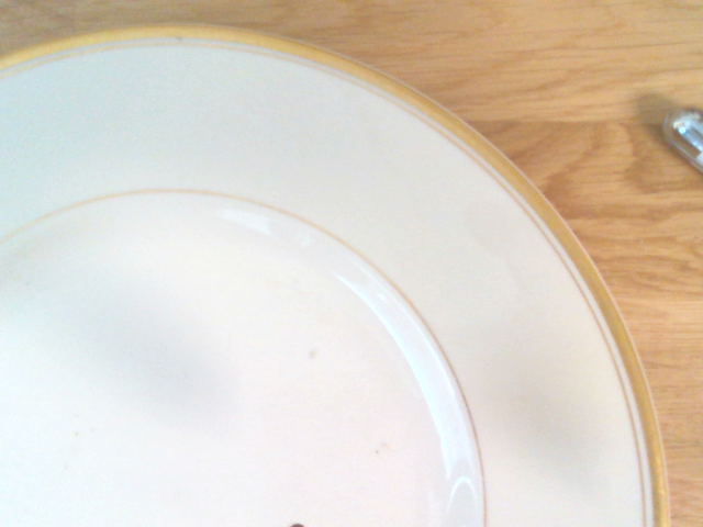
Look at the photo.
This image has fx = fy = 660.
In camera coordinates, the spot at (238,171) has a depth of 17.8 centimetres.
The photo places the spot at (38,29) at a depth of 20.0 centimetres.
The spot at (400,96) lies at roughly 16.8 centimetres from the camera.
